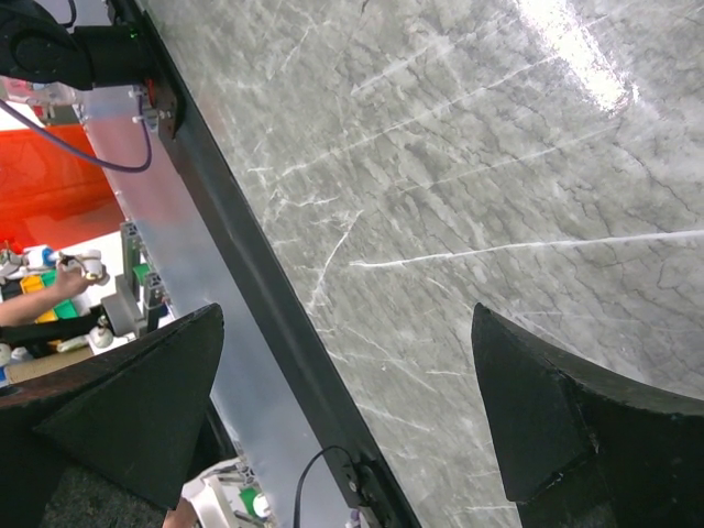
* **the spot at pixel (222,415) z-depth:** 82.5 centimeters.
* **the spot at pixel (364,140) z-depth:** 26.4 centimeters.
* **the spot at pixel (32,496) z-depth:** 6.6 centimeters.
* **the spot at pixel (18,54) z-depth:** 40.1 centimeters.
